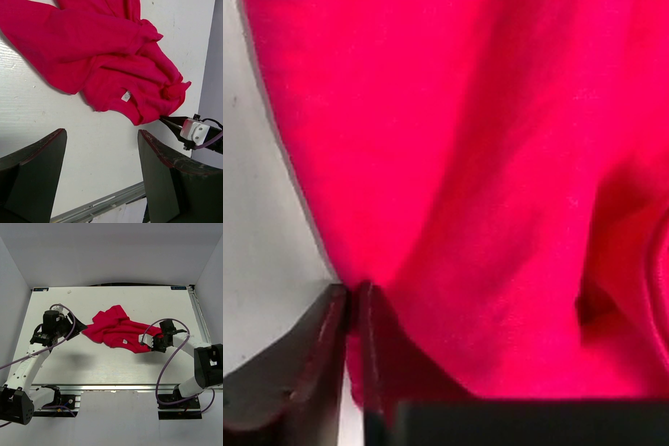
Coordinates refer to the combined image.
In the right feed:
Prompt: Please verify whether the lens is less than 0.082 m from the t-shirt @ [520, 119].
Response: no

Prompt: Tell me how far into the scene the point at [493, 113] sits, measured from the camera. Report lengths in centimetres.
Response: around 12.4 cm

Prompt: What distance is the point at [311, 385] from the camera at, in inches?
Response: around 3.2 in

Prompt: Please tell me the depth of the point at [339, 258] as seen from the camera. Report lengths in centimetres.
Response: around 13.7 cm

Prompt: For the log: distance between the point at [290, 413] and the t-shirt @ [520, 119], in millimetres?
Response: around 80 mm

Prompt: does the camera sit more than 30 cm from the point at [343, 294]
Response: no

